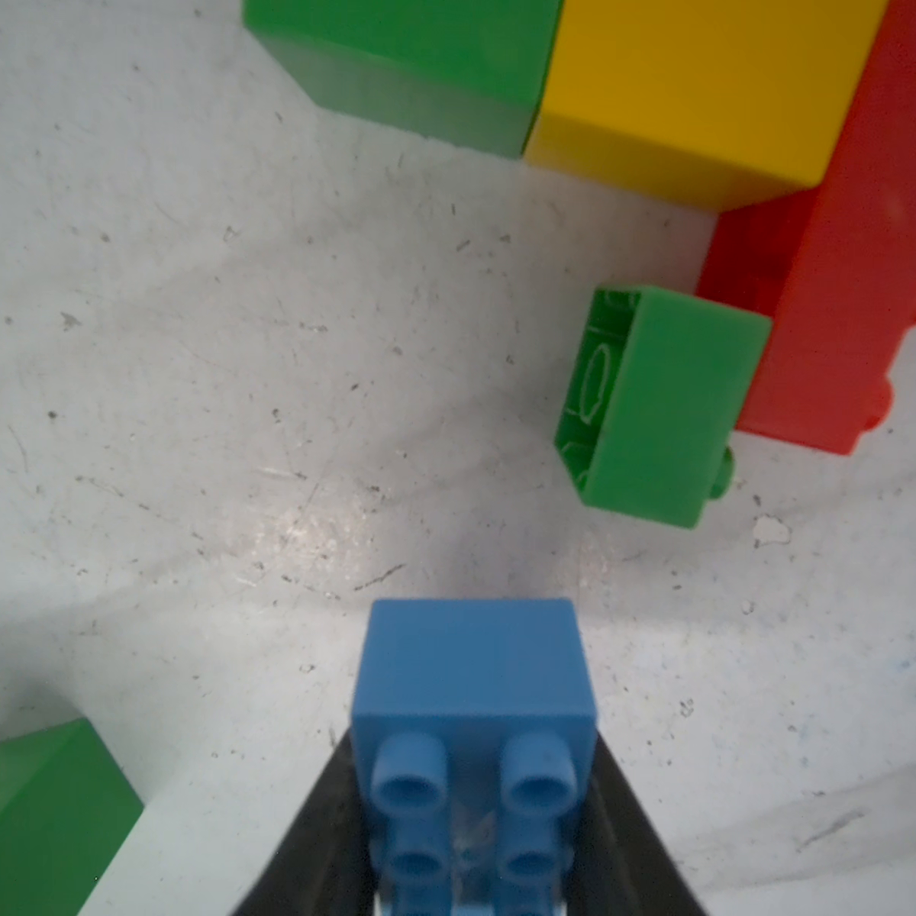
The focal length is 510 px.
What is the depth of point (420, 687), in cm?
7.3
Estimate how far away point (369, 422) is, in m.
0.111
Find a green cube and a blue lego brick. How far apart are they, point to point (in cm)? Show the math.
Green cube: at (669, 354), depth ≈ 7.5 cm
Blue lego brick: at (475, 701), depth ≈ 7.1 cm
Offset in the image plane ≈ 5.3 cm
Depth offset = 7.5 − 7.1 = 0.4 cm
Total distance = √(offset in the image plane² + depth offset²) = √(5.3² + 0.4²) = 5.3 cm
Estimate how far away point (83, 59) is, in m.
0.093
